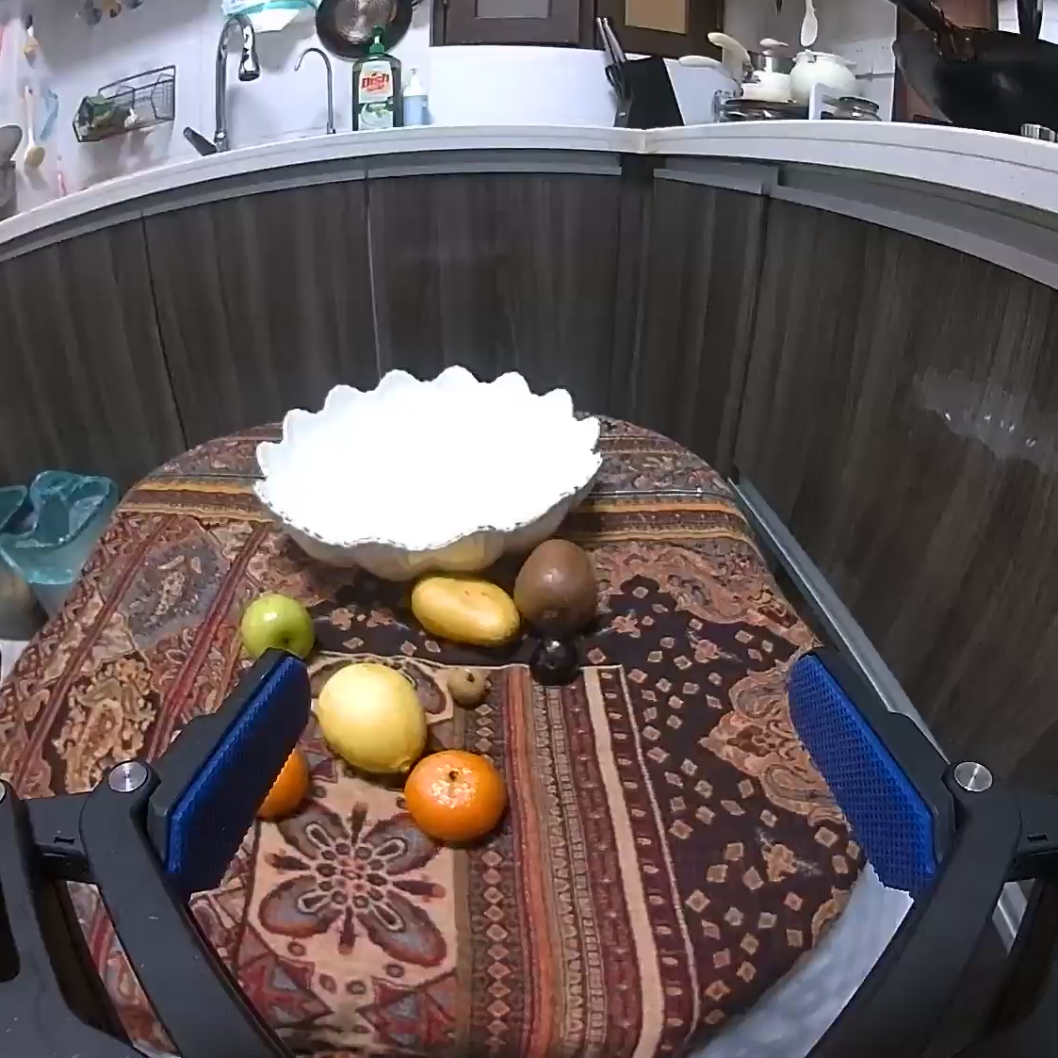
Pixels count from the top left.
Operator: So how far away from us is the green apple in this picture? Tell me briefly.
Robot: The green apple sits about 12.6 in away.
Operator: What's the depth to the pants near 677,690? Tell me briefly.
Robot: I can't find the pants in this picture.
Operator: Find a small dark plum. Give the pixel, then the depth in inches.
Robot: 555,660, 13.1 in
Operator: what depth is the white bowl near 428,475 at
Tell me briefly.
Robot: About 21.0 in.
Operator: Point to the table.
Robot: 682,776
